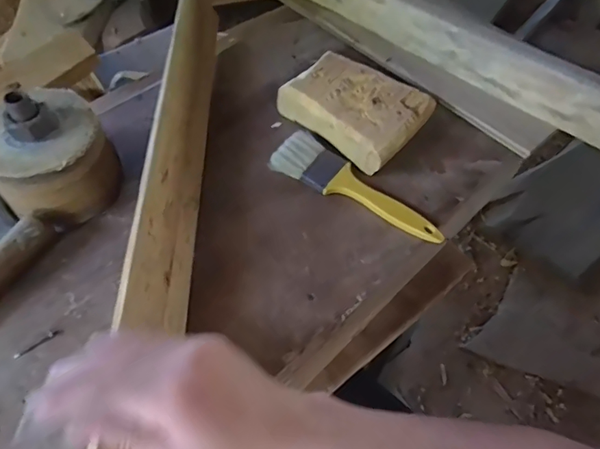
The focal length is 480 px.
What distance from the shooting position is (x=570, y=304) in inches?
45.74

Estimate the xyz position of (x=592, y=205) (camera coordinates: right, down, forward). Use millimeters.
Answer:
(888, -57, 1453)

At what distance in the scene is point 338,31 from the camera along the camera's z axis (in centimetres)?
58.6

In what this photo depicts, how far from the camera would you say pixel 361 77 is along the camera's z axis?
19.52 inches

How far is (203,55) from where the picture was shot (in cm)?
54.7

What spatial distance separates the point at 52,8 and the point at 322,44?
1241mm

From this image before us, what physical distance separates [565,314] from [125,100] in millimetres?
1091

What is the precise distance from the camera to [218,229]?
0.43m

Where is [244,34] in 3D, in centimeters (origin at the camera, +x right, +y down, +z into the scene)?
(-7.1, -24.1, 60.8)

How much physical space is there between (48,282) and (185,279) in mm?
116

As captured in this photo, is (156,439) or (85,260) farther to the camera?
(85,260)

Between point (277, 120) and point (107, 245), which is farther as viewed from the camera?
point (277, 120)

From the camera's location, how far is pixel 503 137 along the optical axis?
484 mm

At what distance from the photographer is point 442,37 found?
0.52 meters

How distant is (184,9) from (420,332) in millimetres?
881

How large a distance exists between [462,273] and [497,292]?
77.9cm

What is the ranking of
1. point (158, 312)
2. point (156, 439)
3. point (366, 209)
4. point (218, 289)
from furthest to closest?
point (366, 209)
point (218, 289)
point (158, 312)
point (156, 439)

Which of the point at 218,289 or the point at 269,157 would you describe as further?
the point at 269,157

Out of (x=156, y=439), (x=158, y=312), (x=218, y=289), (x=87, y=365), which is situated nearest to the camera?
(x=156, y=439)

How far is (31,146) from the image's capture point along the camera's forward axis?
1.278 feet

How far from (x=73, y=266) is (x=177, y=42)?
0.858 ft

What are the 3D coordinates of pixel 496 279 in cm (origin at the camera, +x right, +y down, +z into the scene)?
(51.2, 14.3, 124.5)

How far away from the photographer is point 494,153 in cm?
48.8
